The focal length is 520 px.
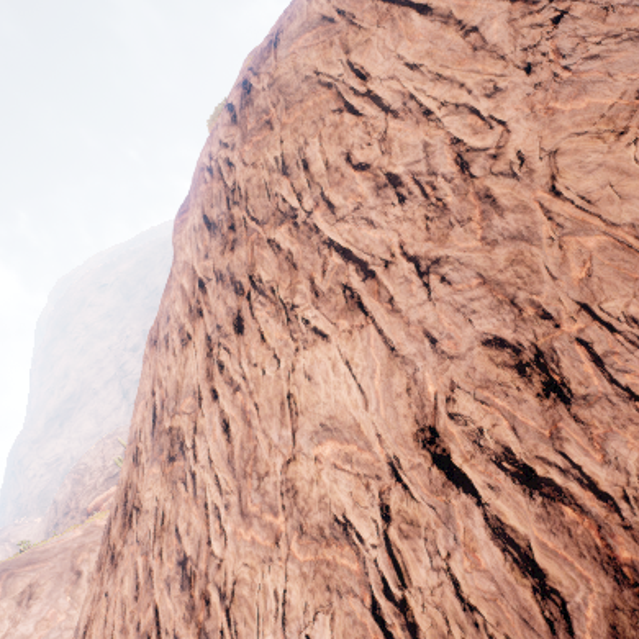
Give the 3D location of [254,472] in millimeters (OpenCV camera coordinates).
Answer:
(-590, 1439, 4881)

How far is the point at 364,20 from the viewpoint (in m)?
5.32

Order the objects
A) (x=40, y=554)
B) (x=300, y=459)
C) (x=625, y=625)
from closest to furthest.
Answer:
1. (x=625, y=625)
2. (x=300, y=459)
3. (x=40, y=554)

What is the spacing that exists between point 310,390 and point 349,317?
2.42 ft

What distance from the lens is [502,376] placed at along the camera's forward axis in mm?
3163

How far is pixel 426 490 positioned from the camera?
3.30 m

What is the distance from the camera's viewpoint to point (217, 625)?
4.61 meters

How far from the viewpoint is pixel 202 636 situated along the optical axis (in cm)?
473

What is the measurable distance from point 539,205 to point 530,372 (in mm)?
1154

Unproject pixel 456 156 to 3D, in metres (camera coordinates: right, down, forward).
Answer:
(1.07, -1.25, 4.07)

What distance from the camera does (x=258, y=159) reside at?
6353 millimetres

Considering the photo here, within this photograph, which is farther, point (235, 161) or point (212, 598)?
point (235, 161)

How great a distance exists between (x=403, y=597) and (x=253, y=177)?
16.0 feet

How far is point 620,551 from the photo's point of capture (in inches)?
92.8

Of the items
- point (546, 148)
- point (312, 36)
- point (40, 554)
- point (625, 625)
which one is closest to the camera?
point (625, 625)

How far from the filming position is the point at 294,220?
5.45 metres

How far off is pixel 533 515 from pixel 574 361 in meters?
0.90

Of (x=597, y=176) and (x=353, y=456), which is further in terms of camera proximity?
(x=353, y=456)

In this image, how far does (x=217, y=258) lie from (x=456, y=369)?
4.42m

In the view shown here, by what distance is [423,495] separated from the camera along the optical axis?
331cm

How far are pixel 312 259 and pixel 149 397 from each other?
5.40 m

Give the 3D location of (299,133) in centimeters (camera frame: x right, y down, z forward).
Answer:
(-19, -195, 574)

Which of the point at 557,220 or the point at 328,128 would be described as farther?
the point at 328,128
